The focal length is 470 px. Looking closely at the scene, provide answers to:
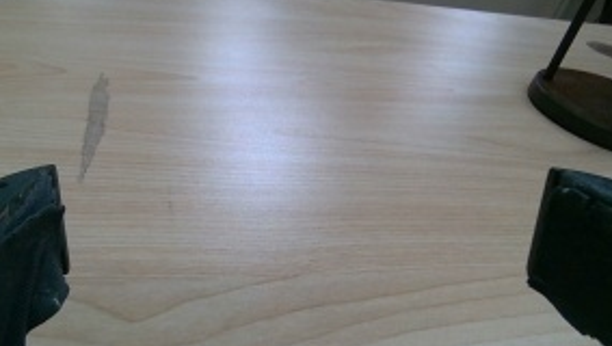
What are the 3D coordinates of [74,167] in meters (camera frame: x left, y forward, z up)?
(0.096, 0.184, 0.002)

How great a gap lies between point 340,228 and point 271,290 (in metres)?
0.047

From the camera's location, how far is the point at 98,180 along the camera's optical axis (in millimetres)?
181

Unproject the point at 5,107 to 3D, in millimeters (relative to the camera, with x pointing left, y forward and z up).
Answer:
(141, 205, 31)

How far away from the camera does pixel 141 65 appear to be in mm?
264

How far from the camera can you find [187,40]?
306mm

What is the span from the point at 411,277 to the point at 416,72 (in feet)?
0.657

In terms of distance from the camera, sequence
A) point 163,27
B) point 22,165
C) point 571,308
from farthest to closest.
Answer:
point 163,27 > point 22,165 > point 571,308

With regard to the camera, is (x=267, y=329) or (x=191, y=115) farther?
(x=191, y=115)

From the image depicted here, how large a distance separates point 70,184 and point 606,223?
17.0cm

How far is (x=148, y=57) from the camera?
10.78 inches

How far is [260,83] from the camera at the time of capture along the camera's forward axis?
0.280 metres

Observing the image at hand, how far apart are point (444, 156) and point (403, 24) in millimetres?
208

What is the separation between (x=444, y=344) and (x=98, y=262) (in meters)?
0.118

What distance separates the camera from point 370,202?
0.212 metres

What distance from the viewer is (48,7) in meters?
0.300

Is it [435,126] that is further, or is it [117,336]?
[435,126]

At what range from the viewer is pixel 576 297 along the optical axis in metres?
0.094

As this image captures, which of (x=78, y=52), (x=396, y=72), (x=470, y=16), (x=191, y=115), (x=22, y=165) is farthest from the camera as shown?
(x=470, y=16)

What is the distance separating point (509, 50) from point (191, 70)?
294mm

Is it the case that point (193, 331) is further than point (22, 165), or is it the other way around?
point (22, 165)

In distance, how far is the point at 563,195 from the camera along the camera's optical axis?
0.094 m

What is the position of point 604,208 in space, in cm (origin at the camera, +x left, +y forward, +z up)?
(-5.1, 8.7, -0.6)
